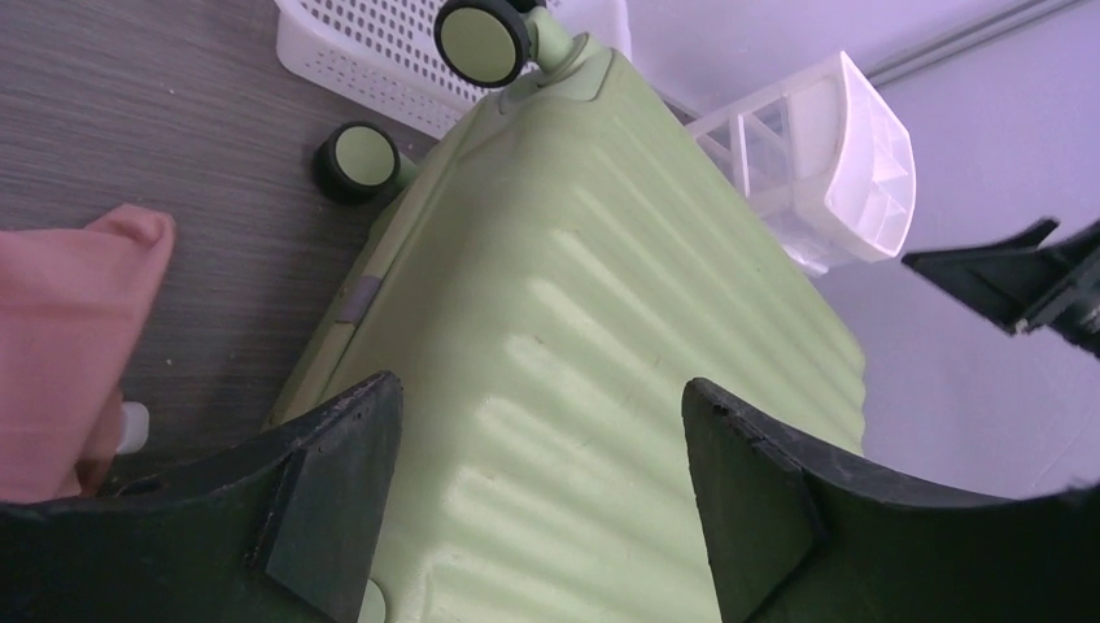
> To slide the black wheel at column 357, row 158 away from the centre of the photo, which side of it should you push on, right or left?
Right.
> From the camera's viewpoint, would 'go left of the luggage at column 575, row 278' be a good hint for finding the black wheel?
Yes.
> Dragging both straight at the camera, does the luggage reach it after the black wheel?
No.
